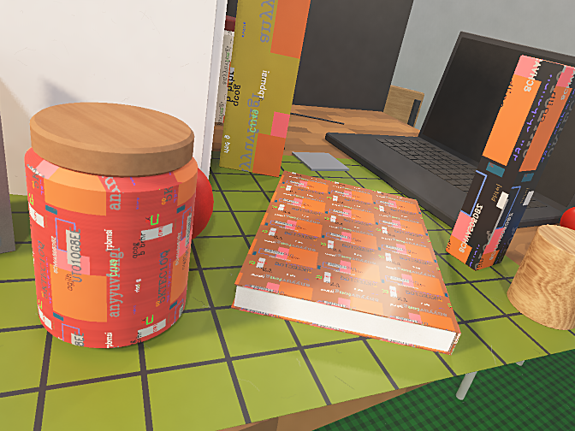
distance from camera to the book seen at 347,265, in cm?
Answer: 34.1
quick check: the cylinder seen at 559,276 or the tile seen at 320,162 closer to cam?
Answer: cylinder
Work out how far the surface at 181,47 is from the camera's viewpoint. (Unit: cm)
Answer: 35.5
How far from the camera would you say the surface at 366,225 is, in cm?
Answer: 41.1
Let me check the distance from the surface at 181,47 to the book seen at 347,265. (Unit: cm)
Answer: 21.7
